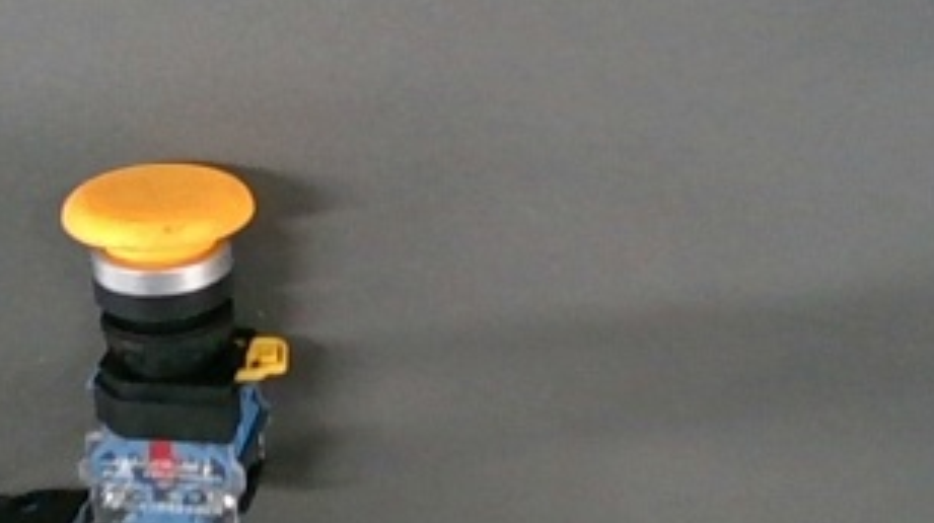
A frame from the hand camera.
est. length of the yellow-capped button @ (150, 217)	3.9 centimeters
the yellow-capped button @ (150, 217) z-depth	24.1 centimeters
